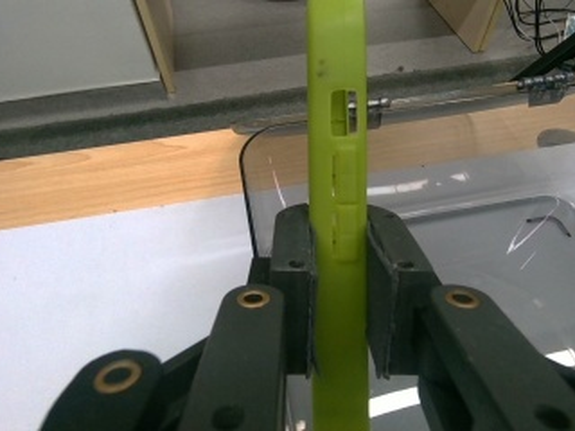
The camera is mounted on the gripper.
The 3D distance between point (480, 279) and point (299, 31) comes to 160.2 cm.
The 3D distance between point (326, 286) and point (38, 92) comes to 151.0 cm.
The scene depth at point (299, 31) is 162.3 cm.
The estimated distance from point (502, 105) to point (309, 279) is 18.5 cm.
The z-distance from the camera to point (175, 320) is 23.6 cm.
